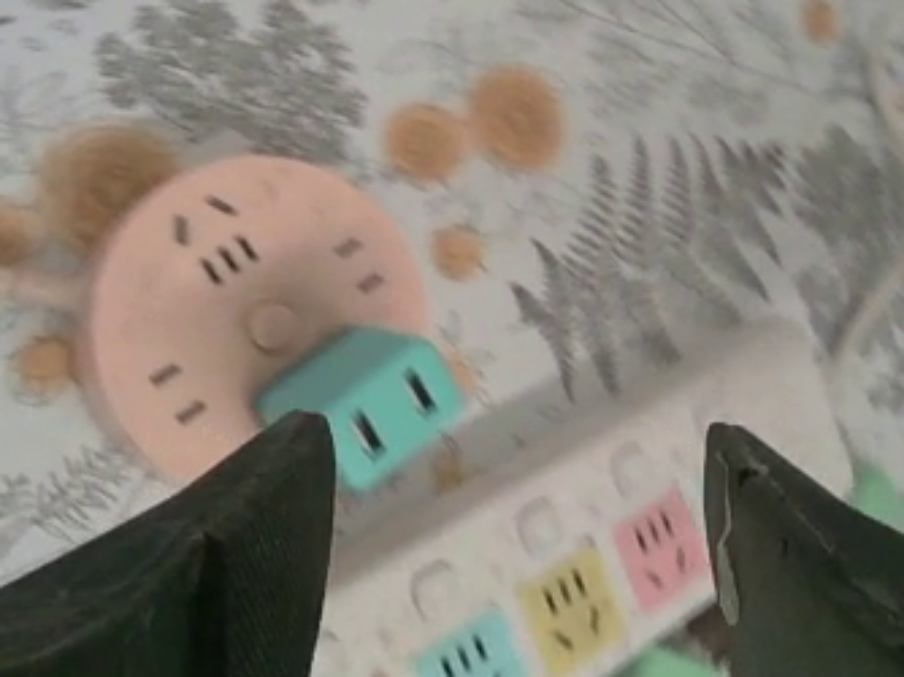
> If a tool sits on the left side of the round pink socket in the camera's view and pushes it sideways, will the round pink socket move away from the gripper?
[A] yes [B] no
[B]
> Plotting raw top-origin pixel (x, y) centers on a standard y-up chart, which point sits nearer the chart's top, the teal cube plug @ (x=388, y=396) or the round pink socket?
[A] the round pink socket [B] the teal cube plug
[B]
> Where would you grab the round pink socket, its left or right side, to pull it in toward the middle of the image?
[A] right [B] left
[A]
